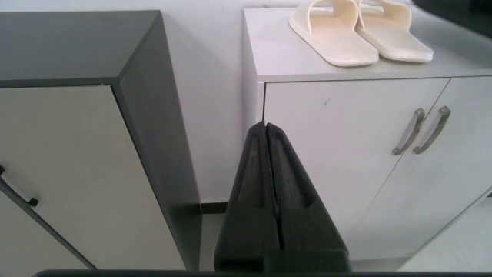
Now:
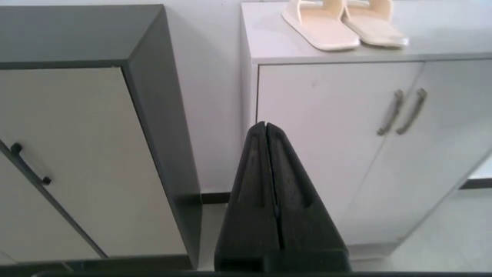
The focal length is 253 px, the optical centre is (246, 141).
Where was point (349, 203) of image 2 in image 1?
[358, 221]
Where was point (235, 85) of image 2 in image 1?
[237, 94]
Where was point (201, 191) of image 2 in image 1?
[200, 200]
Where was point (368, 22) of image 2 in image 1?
[385, 32]
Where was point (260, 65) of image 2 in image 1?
[266, 83]
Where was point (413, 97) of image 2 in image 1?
[435, 115]
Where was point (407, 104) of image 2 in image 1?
[427, 122]
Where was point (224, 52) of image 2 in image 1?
[225, 60]
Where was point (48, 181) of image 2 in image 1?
[35, 202]
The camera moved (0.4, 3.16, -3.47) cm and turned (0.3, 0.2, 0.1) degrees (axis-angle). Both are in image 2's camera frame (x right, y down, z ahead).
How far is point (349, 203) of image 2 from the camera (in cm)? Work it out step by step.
Match in image 1: (358, 221)
Lens distortion: small
Corrected for the turn = (358, 221) rotated by (-0.3, -0.2, -0.1) degrees = (357, 222)
Shift in y = 222 − 203 = 19 px
Pixels from centre = 222 − 141 = 81 px
Depth = (focal length × move down − pixels from centre × move ahead) / shift = (253 × 3.16 − 81 × (-3.47)) / 19 = (799.48 − (-281.07)) / 19 = 1080.55 / 19 = 56.9 cm
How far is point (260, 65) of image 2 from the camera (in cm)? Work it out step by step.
Match in image 1: (266, 83)
Lens distortion: small
Corrected for the turn = (266, 83) rotated by (-0.3, -0.2, -0.1) degrees = (265, 84)
Shift in y = 84 − 65 = 19 px
Pixels from centre = 84 − 141 = -57 px
Depth = (focal length × move down − pixels from centre × move ahead) / shift = (253 × 3.16 − (-57) × (-3.47)) / 19 = (799.48 − 197.79) / 19 = 601.69 / 19 = 31.7 cm
